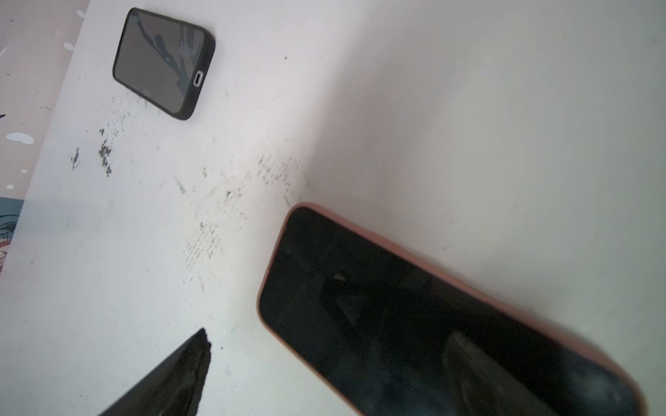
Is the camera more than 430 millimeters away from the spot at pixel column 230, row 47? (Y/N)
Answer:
N
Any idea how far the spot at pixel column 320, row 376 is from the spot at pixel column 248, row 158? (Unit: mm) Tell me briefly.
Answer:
roughly 135 millimeters
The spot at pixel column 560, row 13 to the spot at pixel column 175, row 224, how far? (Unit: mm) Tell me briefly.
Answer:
Roughly 267 millimeters.
